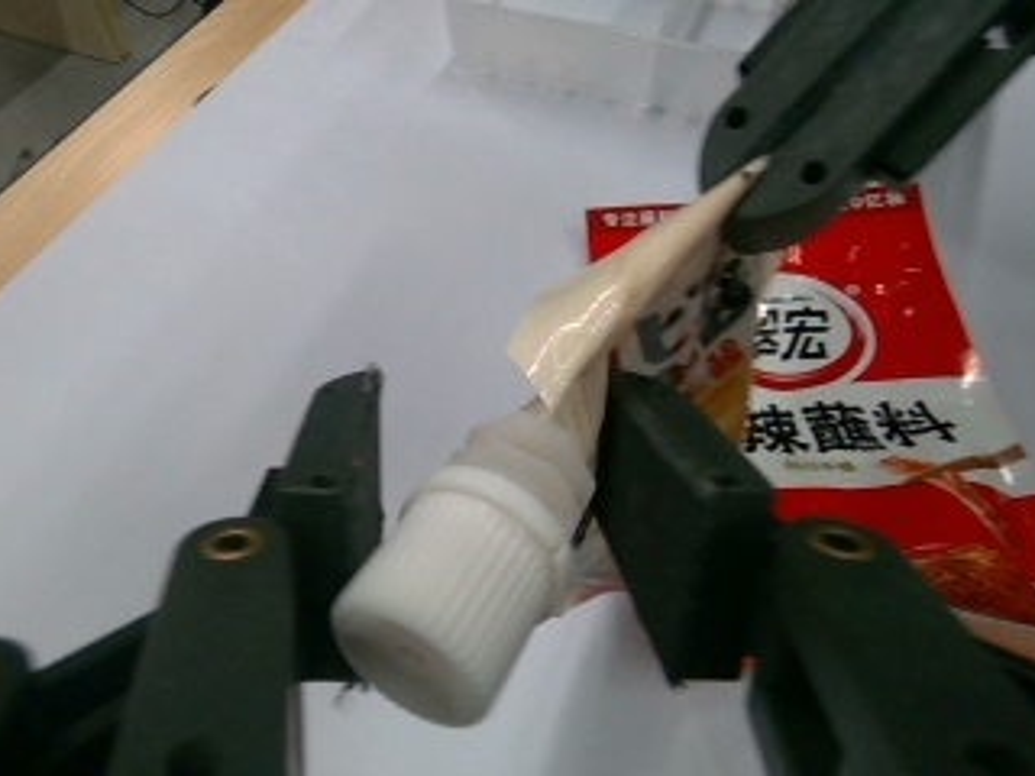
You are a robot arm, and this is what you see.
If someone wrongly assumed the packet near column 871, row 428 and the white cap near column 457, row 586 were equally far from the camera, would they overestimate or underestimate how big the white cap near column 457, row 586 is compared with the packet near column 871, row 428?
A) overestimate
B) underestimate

A) overestimate

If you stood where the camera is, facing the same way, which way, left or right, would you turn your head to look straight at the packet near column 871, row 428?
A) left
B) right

B) right

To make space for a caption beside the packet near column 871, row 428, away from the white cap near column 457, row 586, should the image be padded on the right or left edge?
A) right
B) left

A) right

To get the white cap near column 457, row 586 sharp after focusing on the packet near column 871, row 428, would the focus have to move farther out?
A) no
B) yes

A) no

